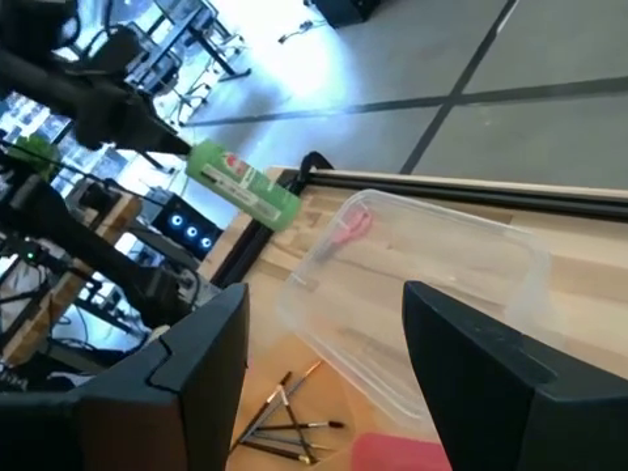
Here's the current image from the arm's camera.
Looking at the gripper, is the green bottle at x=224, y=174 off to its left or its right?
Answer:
Going by the photo, left.
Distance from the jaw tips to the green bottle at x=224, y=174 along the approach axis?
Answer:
About 38.3 centimeters.
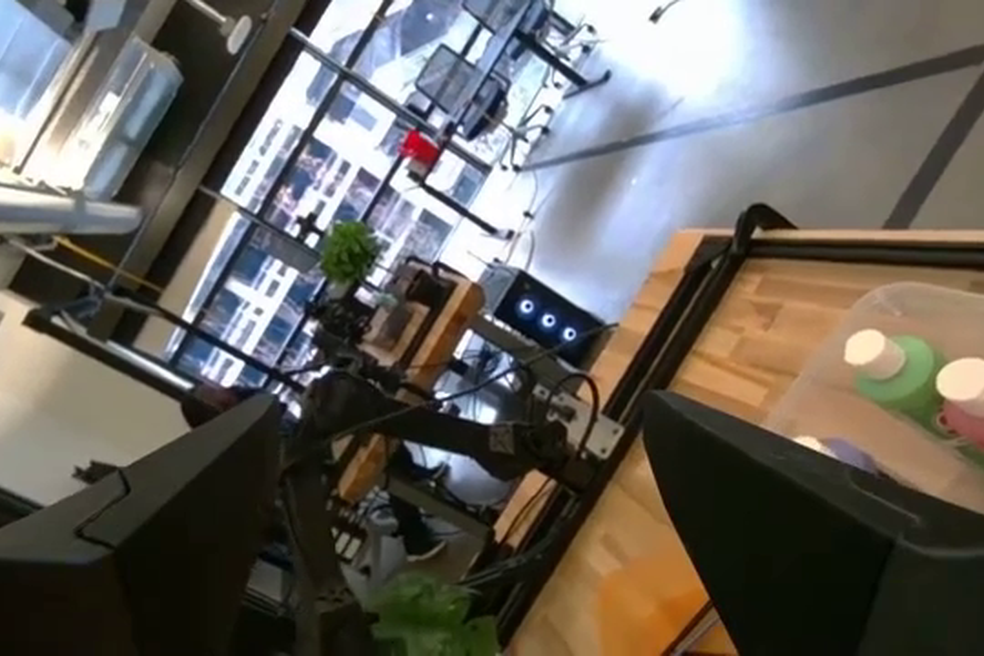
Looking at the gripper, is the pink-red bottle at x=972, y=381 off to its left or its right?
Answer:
Going by the photo, right.
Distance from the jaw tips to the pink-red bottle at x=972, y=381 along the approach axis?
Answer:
About 19.9 centimeters.
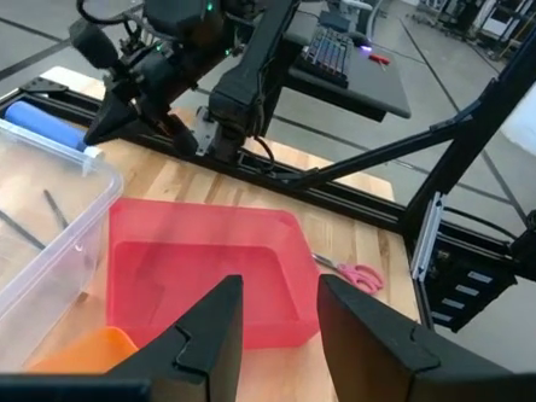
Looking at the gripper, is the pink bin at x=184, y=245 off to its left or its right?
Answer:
Going by the photo, left.
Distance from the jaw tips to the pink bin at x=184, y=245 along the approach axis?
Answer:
About 40.7 centimeters.
